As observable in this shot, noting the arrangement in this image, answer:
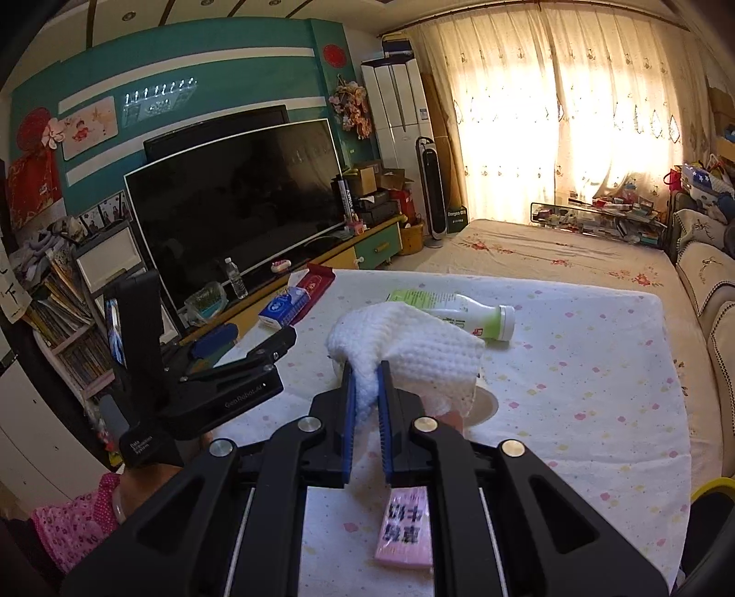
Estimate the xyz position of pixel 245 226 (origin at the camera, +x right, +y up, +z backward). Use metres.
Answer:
(-0.718, 0.447, -1.566)

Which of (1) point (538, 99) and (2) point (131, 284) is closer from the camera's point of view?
(2) point (131, 284)

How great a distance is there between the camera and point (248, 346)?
0.398 m

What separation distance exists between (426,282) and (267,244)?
150.5 cm

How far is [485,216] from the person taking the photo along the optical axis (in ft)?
8.309

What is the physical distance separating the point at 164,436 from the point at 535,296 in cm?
40.4

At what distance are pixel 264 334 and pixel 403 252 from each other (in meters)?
1.996

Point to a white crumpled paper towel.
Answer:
(413, 348)

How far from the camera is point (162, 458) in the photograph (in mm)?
119

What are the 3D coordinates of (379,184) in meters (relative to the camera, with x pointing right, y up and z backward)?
(0.115, 0.921, -2.112)

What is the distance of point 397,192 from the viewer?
2.189m

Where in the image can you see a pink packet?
(407, 527)

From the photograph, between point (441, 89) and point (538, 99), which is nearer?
point (538, 99)

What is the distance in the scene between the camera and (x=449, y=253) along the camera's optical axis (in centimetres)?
180.0

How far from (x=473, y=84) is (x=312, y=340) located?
2750 mm

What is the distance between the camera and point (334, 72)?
1.874 metres

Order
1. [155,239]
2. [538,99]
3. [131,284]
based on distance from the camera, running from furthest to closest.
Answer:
[538,99], [155,239], [131,284]

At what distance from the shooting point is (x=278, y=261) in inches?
64.37

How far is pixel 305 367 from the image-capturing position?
336 millimetres
